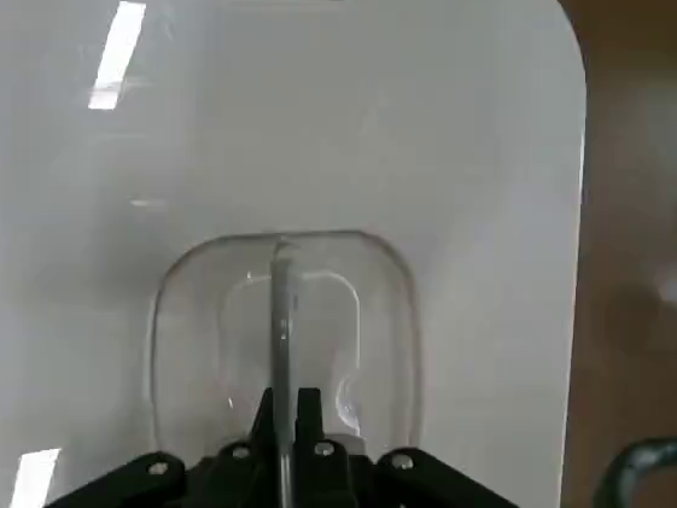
the spot at pixel <63, 104>/the spot at pixel <427, 467> closer to camera: spot at pixel <427, 467>
line length the spot at pixel <163, 100> to the spot at pixel <63, 104> (metres): 0.028
depth diff the spot at pixel <544, 122> - the spot at pixel <163, 100> (metres): 0.029
